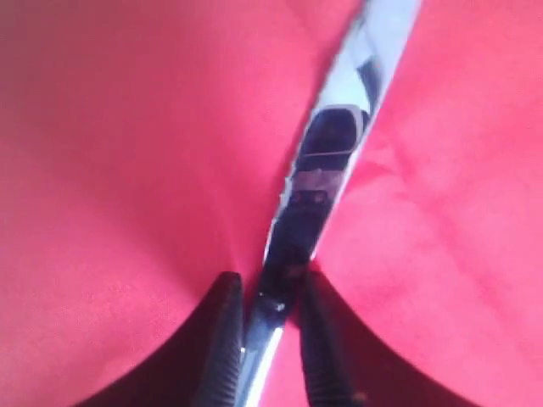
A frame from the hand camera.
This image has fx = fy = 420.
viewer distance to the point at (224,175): 4.7 in
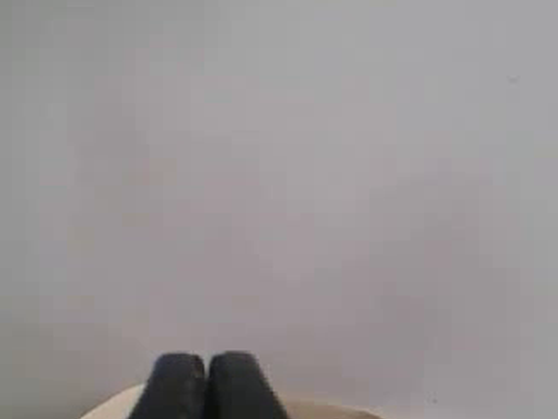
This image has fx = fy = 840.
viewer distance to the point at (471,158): 25.6 in
